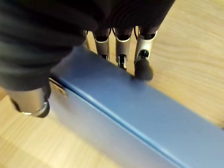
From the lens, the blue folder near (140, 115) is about 9 centimetres away.
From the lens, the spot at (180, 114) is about 9 centimetres away.
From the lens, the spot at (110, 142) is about 12 centimetres away.
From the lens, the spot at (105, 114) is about 9 centimetres away.
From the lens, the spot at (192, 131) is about 10 centimetres away.
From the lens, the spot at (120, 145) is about 10 centimetres away.
